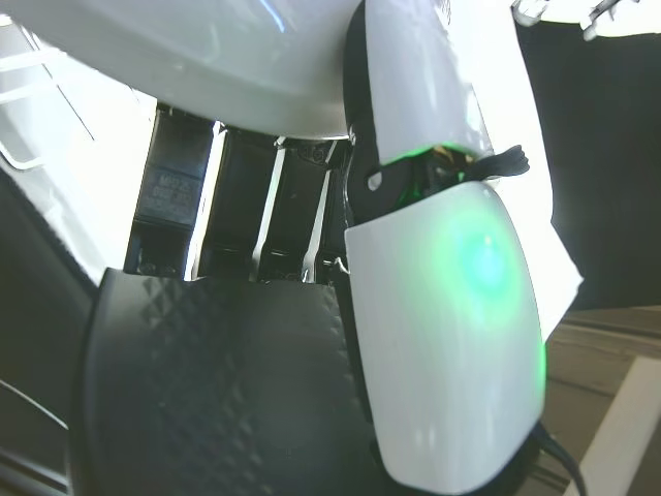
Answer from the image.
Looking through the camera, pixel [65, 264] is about 460 millimeters away.
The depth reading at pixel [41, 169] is 376 millimeters.
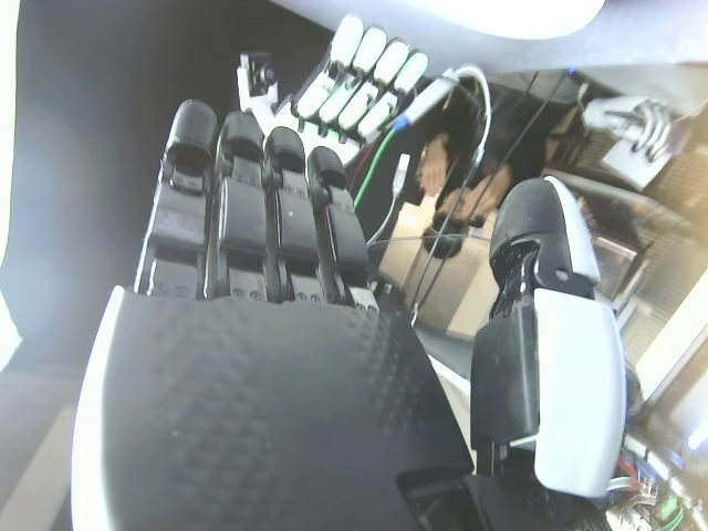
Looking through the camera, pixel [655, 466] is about 353 millimeters away.
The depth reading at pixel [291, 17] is 801 millimeters.
